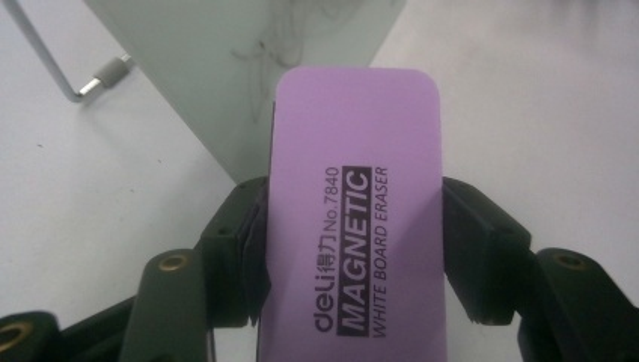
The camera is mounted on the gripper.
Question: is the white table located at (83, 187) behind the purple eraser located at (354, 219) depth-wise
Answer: yes

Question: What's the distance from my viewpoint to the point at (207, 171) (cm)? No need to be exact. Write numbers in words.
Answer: eighteen centimetres

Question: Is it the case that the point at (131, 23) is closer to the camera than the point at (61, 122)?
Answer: yes

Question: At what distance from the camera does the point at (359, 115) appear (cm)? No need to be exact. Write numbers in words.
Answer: nine centimetres

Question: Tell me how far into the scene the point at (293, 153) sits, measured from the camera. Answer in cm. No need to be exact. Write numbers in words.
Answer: eight centimetres

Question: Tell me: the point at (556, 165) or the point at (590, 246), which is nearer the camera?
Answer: the point at (590, 246)

